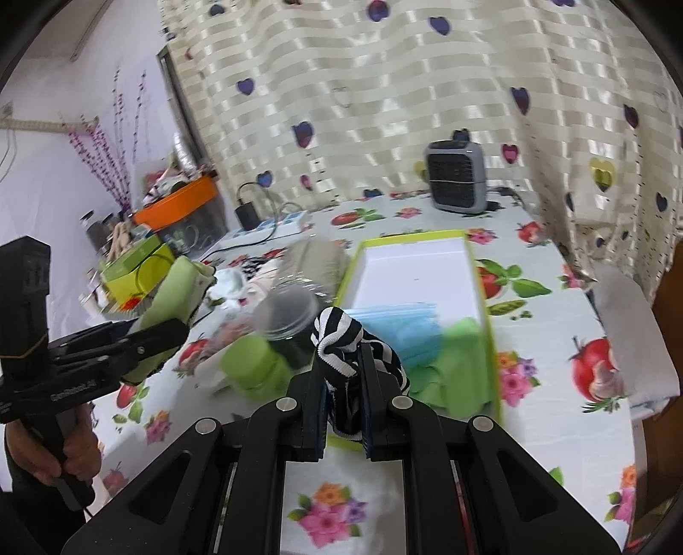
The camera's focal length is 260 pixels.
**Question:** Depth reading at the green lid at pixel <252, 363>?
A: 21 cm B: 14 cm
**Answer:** A

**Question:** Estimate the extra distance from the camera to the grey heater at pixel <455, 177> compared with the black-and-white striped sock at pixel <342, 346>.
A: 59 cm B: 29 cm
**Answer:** B

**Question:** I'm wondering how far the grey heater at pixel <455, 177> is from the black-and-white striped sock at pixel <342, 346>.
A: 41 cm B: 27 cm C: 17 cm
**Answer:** A

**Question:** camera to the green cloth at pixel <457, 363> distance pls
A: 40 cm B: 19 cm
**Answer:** B

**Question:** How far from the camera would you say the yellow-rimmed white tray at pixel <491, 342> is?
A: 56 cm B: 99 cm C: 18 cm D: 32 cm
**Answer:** C

